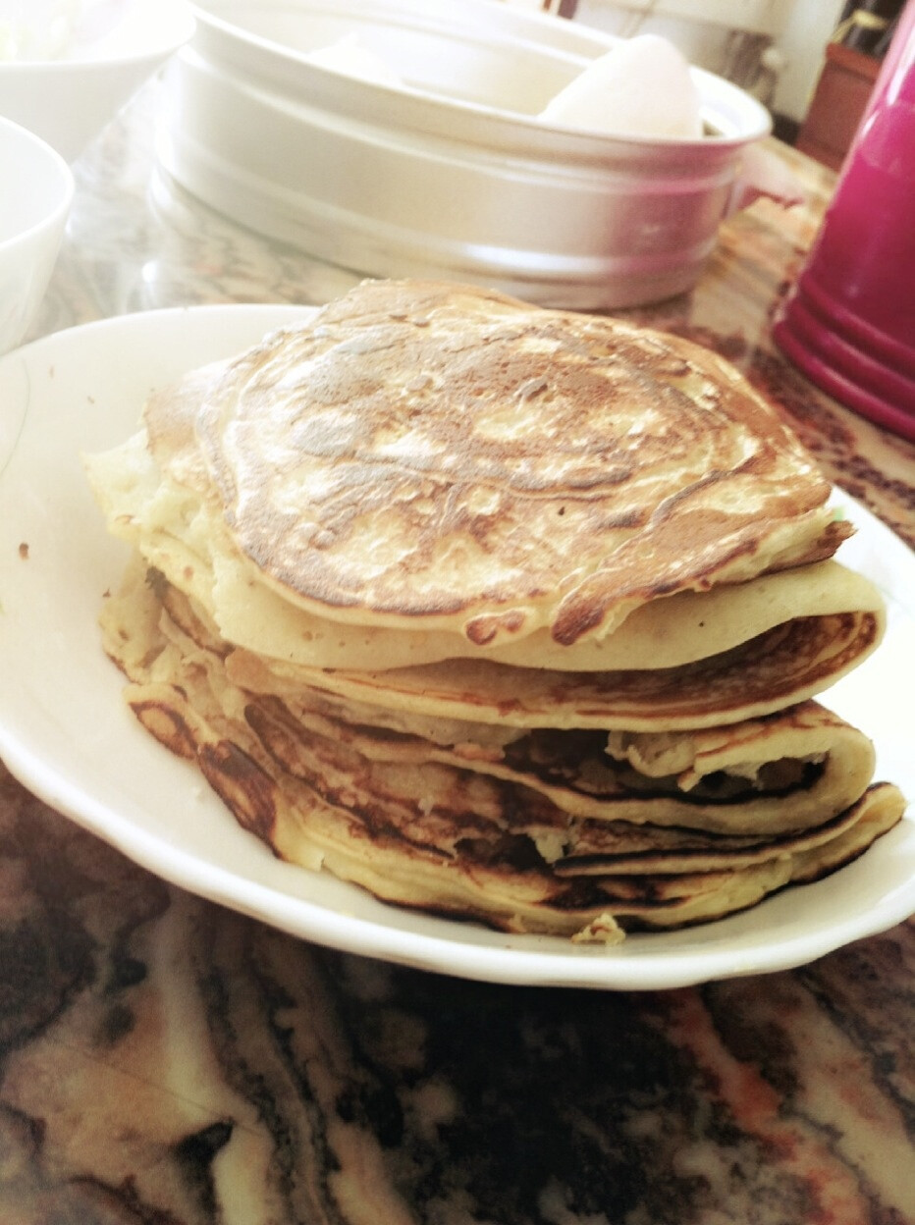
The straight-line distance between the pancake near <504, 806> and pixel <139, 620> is 9 centimetres.
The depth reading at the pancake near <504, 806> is 30 centimetres.
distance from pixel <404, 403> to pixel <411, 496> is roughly 3 centimetres
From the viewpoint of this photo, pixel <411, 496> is 30 centimetres away.
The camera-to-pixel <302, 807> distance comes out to 30 centimetres.
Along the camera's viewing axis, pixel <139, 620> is 33 centimetres out.
